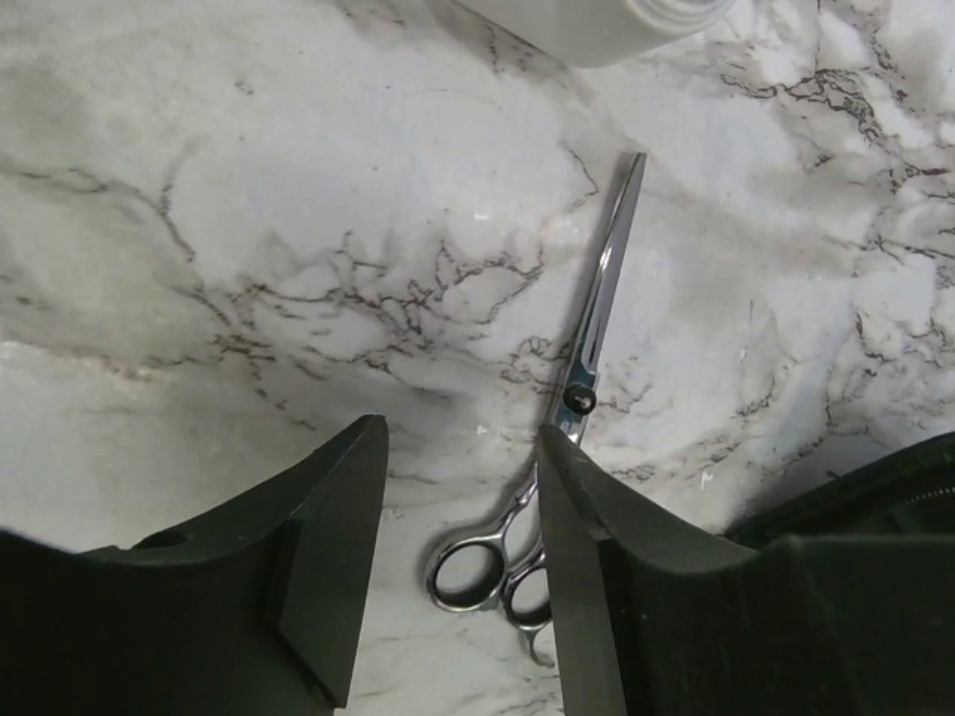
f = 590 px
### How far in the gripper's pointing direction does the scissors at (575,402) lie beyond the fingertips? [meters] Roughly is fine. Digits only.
0.02

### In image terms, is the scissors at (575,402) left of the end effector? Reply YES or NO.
NO

